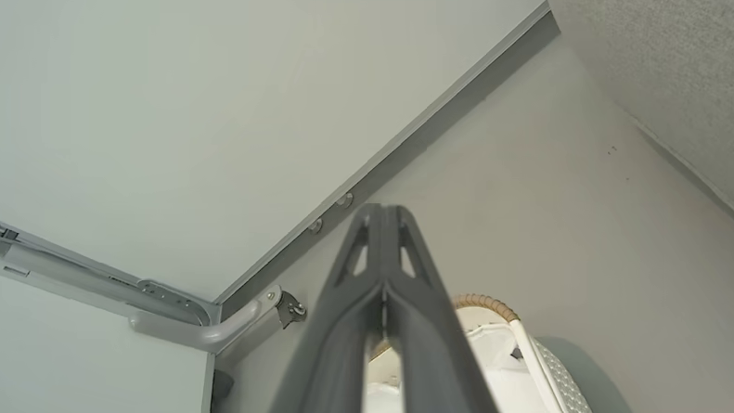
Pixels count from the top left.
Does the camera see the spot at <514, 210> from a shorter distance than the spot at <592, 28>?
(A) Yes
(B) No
(B)
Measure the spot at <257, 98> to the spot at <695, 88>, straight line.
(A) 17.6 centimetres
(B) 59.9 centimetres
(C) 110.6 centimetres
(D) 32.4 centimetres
(B)
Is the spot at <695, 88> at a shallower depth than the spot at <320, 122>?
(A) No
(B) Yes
(B)
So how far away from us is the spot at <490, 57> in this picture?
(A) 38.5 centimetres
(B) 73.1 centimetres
(B)
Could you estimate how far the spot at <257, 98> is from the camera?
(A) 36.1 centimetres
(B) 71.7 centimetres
(B)
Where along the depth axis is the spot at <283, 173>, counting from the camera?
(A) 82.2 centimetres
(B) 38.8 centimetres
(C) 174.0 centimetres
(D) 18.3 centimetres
(A)
